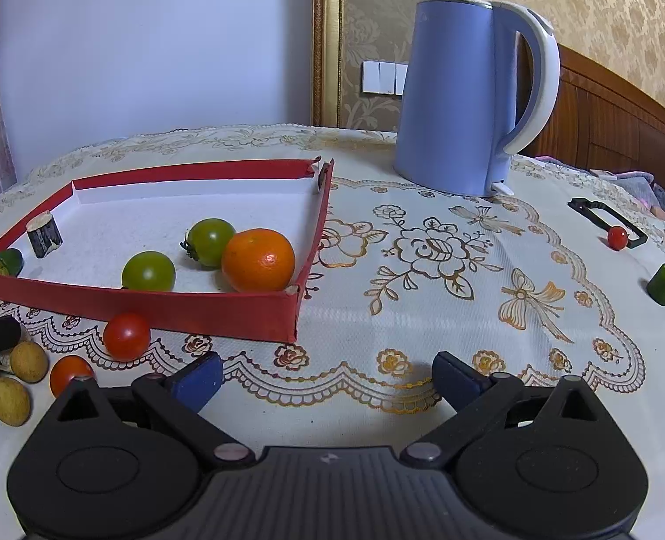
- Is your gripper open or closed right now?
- It is open.
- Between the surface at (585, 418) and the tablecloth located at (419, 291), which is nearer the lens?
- the surface at (585, 418)
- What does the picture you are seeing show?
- A table with a patterned cream cloth holds a shallow red-edged box with an orange and green round fruits in it, with small red fruits, a blue pitcher-like kettle and a few other items around it, and a black gripper in the foreground.
